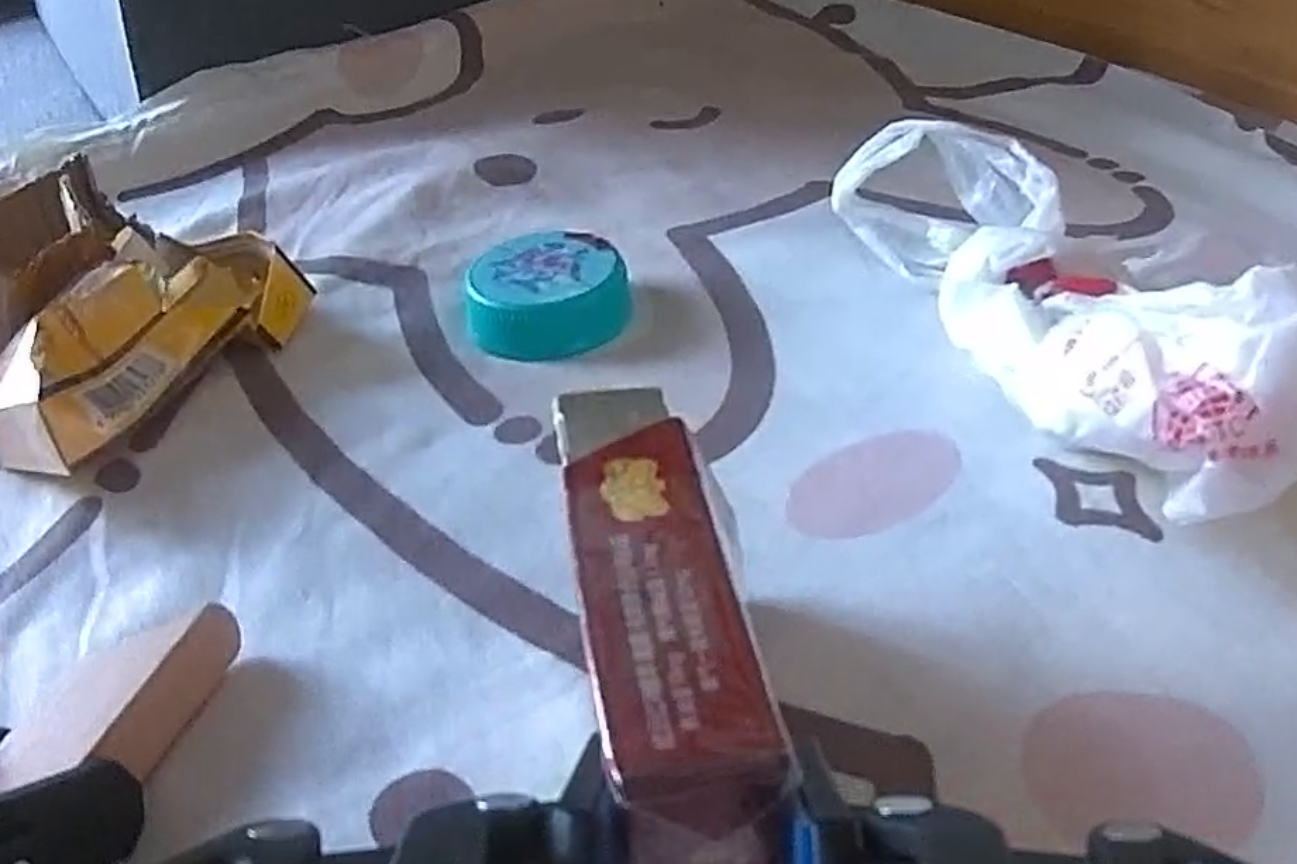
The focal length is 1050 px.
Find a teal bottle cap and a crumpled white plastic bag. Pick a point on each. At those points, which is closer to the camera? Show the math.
Teal bottle cap: pixel (546, 298), depth ≈ 28.4 cm
Crumpled white plastic bag: pixel (1127, 353), depth ≈ 19.5 cm
Compare the depths: 19.5 < 28.4
Closer: crumpled white plastic bag
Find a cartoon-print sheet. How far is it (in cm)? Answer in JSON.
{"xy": [970, 651], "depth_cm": 20.7}
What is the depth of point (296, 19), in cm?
43.7
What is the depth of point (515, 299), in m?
0.285
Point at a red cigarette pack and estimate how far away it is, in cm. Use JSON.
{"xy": [673, 620], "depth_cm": 12.9}
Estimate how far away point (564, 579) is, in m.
0.223
